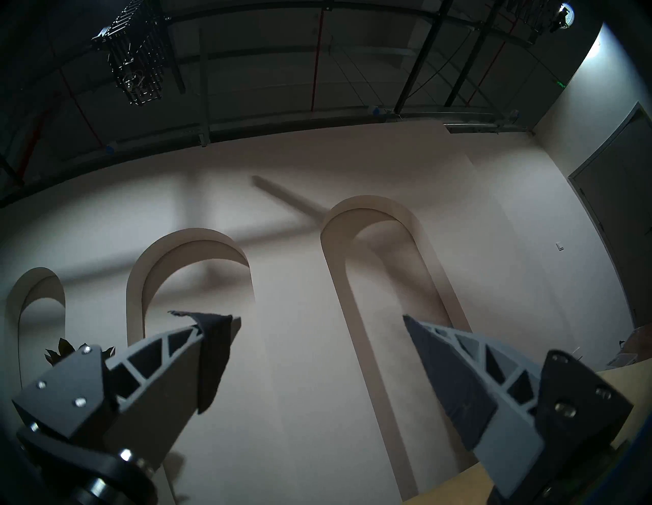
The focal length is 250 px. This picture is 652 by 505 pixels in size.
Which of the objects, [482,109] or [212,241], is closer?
[212,241]

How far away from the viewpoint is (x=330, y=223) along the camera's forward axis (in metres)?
1.986

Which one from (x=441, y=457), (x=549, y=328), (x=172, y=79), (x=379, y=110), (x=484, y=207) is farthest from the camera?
(x=172, y=79)

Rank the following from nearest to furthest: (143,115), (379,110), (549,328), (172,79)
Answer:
(549,328), (379,110), (172,79), (143,115)

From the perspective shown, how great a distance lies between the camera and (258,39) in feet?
9.119

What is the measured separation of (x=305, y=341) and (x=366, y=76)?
4.157 m

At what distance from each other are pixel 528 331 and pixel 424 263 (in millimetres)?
893

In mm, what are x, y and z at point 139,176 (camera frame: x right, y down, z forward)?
(-1446, -596, 1778)

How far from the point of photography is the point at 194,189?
1775 mm

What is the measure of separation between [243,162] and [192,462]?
2.094m

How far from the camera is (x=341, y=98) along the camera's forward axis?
3.973 metres

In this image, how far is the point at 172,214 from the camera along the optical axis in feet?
5.478

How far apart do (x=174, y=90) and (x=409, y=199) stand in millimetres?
3375

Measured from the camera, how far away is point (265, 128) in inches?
83.07

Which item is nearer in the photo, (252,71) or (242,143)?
(242,143)

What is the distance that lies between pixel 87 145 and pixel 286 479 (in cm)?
474.4

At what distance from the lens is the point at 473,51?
2582 mm

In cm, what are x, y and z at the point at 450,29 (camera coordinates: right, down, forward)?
(180.9, -315.3, 283.4)

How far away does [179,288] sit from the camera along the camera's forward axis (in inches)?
64.74

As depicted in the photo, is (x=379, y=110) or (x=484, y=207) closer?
(x=484, y=207)

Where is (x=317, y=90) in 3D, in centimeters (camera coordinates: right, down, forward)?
(-8.1, -257.8, 373.6)

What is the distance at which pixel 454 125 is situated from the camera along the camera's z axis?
2.577m

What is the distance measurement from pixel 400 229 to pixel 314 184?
31.17 inches
